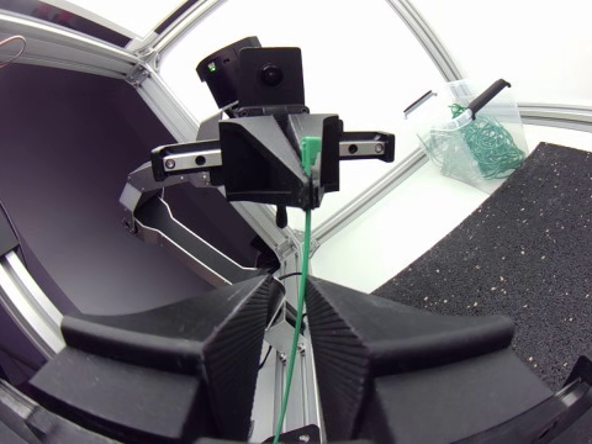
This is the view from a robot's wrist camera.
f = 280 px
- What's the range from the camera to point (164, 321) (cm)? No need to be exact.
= 6
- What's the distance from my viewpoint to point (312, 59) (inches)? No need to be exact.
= 27
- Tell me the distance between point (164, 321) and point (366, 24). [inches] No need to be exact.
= 35
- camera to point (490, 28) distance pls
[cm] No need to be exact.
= 42
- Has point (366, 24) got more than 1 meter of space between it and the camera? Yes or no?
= No.
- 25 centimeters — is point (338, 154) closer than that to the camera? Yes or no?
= Yes.
